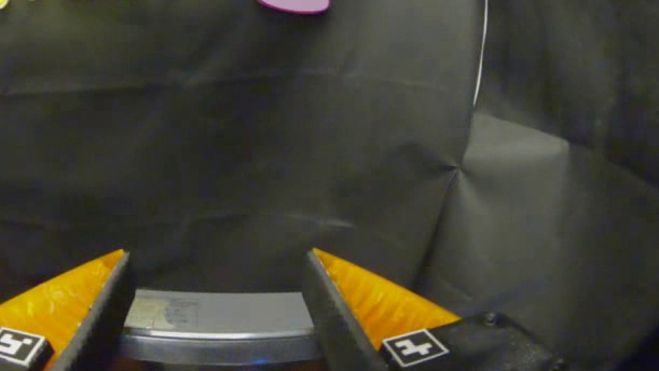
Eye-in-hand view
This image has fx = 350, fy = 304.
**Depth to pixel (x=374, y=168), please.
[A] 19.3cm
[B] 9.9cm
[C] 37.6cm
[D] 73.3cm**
D

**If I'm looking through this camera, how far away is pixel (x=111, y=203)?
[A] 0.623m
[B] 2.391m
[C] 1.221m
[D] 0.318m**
A

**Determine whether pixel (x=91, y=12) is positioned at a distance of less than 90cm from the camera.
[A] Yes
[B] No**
A

